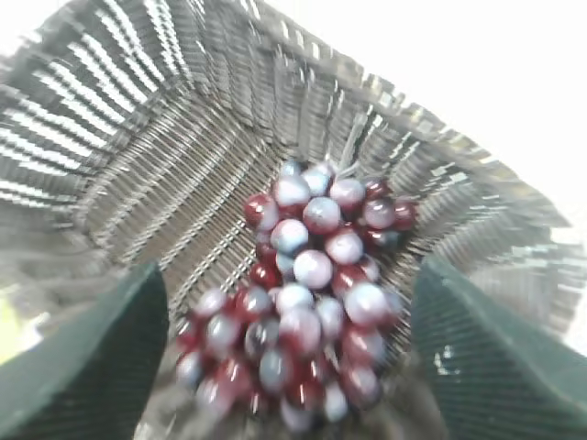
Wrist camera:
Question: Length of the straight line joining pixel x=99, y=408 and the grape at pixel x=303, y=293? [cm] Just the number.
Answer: 14.5

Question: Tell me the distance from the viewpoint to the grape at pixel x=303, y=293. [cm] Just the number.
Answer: 22.2

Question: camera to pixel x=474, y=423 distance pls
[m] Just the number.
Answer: 0.087

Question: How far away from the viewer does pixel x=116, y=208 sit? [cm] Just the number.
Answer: 31.0

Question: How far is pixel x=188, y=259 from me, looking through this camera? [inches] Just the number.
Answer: 11.5

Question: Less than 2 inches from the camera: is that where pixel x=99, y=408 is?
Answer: No.

